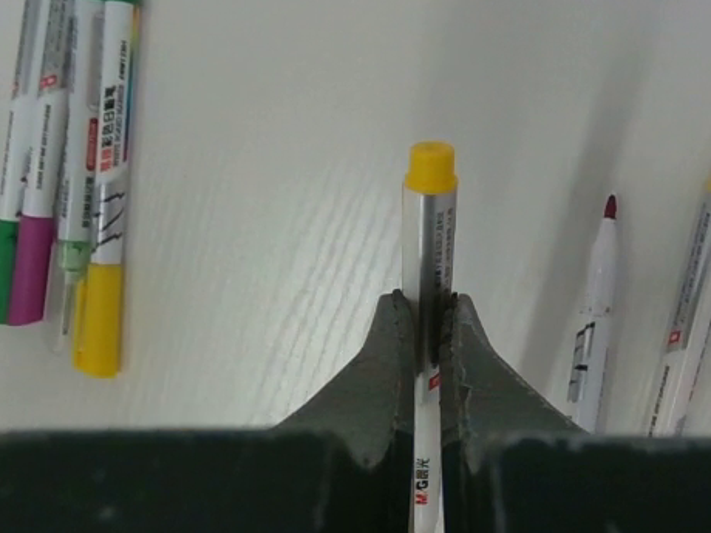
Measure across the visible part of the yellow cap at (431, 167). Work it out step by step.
Actual span: about 1.1 cm
Edges: (431, 142), (431, 193)
Span in the image = 193 - 142 = 51 px
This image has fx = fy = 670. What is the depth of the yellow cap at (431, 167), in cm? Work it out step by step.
Distance = focal length * actual span / span in the image = 670 * 1.1 / 51 = 14.5 cm
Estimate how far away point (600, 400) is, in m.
0.208
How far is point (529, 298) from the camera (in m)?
0.212
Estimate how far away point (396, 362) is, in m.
0.101
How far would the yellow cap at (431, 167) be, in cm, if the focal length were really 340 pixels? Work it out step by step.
Distance = focal length * actual span / span in the image = 340 * 1.1 / 51 = 7.3 cm
